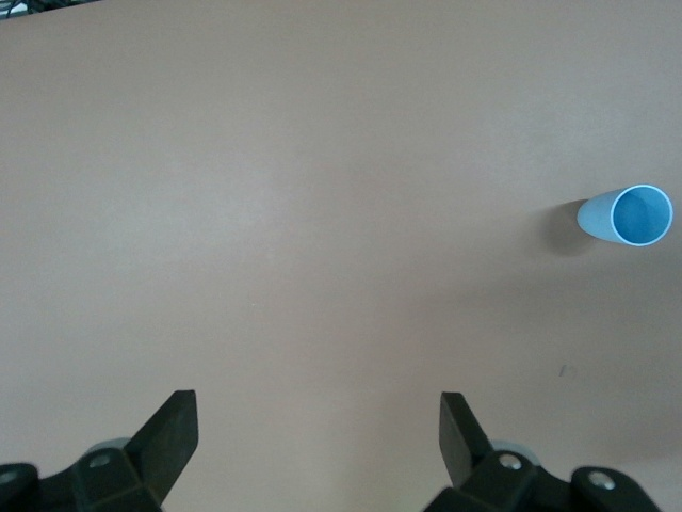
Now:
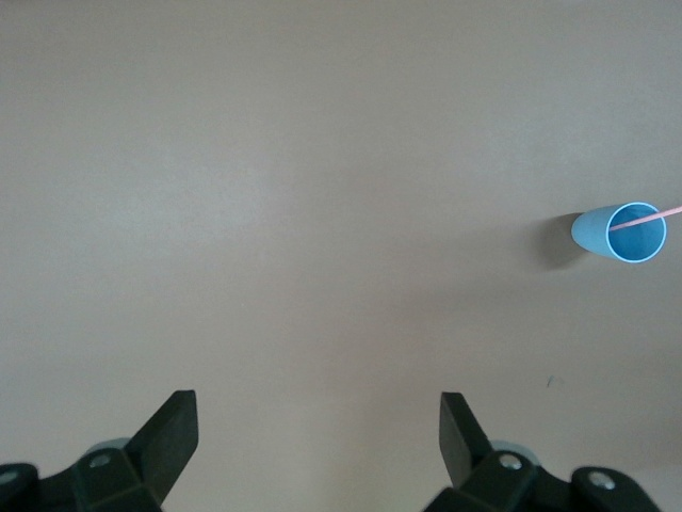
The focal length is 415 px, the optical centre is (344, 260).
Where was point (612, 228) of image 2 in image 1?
[616, 212]
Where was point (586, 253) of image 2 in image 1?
[593, 239]
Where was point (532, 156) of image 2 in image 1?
[533, 145]
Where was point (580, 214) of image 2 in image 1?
[585, 201]
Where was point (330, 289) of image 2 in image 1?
[338, 286]
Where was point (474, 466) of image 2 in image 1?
on the gripper
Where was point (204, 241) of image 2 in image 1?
[212, 244]
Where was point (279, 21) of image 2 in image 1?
[277, 25]
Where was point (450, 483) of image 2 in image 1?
on the gripper
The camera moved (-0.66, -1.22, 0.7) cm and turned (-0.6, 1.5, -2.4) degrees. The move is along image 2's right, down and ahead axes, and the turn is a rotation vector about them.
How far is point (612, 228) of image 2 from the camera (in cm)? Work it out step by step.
Same point in image 1: (616, 212)
Lens distortion: small
Without the rotation = (616, 212) rotated by (0.6, -1.5, 2.4) degrees = (603, 219)
Disparity in x = 603 - 612 = -9 px, too small to triangulate
Depth ≈ 58.6 cm
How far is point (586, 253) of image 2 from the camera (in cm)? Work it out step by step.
Same point in image 1: (593, 239)
Lens distortion: small
Without the rotation = (593, 239) rotated by (0.6, -1.5, 2.4) degrees = (579, 245)
Disparity in y = 245 - 253 = -8 px, too small to triangulate
Depth ≈ 63.2 cm
